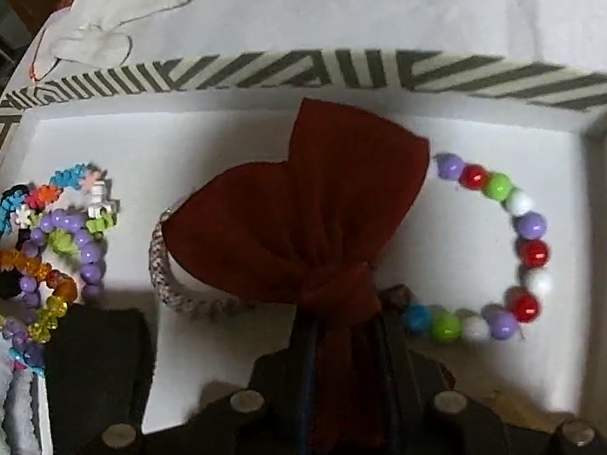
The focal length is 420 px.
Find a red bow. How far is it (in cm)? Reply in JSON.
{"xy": [300, 230], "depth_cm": 12.0}
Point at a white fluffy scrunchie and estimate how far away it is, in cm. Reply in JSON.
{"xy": [9, 414], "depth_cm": 13.2}
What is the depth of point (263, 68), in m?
0.147
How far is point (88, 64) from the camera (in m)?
0.229
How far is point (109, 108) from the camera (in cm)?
19.6
